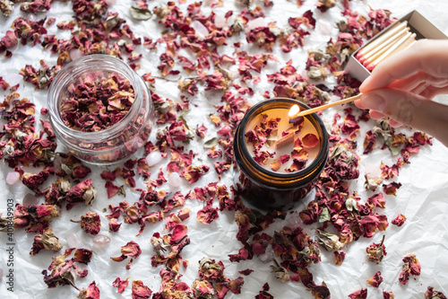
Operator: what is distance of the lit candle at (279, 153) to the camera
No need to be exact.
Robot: It's about 45 cm away.
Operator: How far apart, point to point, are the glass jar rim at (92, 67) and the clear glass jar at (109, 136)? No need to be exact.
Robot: About 7 cm, straight-line.
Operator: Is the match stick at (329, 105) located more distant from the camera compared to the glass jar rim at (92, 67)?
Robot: no
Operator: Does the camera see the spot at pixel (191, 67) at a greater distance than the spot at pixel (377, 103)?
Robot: yes
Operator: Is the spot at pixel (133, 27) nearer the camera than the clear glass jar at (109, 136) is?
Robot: no
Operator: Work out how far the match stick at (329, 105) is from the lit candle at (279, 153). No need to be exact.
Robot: 5 cm or so.
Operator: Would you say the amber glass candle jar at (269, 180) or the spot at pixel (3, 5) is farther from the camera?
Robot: The spot at pixel (3, 5) is farther.
